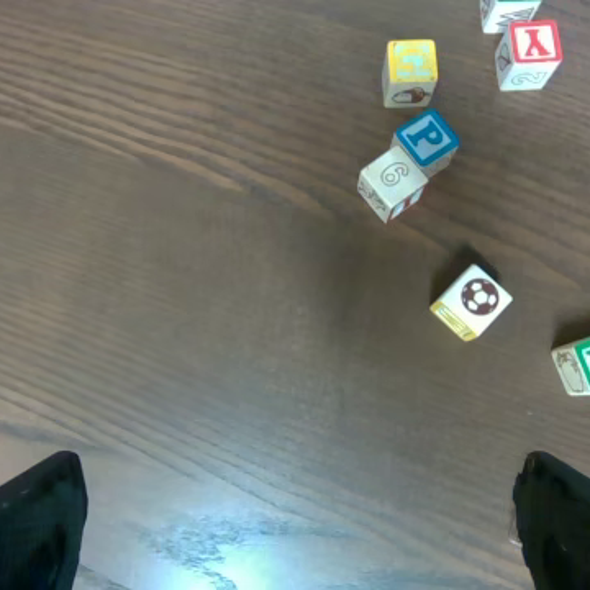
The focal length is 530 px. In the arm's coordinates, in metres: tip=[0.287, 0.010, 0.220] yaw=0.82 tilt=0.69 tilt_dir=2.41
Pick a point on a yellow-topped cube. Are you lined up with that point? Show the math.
Yellow-topped cube: pixel (410, 68)
Going straight down, the gripper lands at: (298, 440)
Gap right in the picture ≈ 0.070 m
Gap up in the picture ≈ 0.228 m
Picture right, in the arm's axes = (cos(yaw), sin(yaw)) = (cos(0.82), sin(0.82)) = (0.682, 0.731)
Picture up, in the arm's axes = (-sin(yaw), cos(yaw)) = (-0.731, 0.682)
Move = gap right * picture right + gap up * picture up = 0.070 * (0.682, 0.731) + 0.228 * (-0.731, 0.682) = (-0.119, 0.207) m
New position = tip + move = (0.287, 0.010) + (-0.119, 0.207) = (0.168, 0.217) m
Distance to move = sqrt((-0.119)^2 + 0.207^2) = 0.239 m
Lined up (within 0.02 m)? 0.239 >= 0.02, so no
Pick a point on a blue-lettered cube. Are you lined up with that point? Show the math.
Blue-lettered cube: pixel (425, 136)
Going straight down, the gripper lands at: (298, 440)
Gap right in the picture ≈ 0.077 m
Gap up in the picture ≈ 0.181 m
Picture right, in the arm's axes = (cos(yaw), sin(yaw)) = (cos(0.82), sin(0.82)) = (0.682, 0.731)
Picture up, in the arm's axes = (-sin(yaw), cos(yaw)) = (-0.731, 0.682)
Move = gap right * picture right + gap up * picture up = 0.077 * (0.682, 0.731) + 0.181 * (-0.731, 0.682) = (-0.080, 0.180) m
New position = tip + move = (0.287, 0.010) + (-0.080, 0.180) = (0.207, 0.190) m
Distance to move = sqrt((-0.080)^2 + 0.180^2) = 0.197 m
Lined up (within 0.02 m)? 0.197 >= 0.02, so no
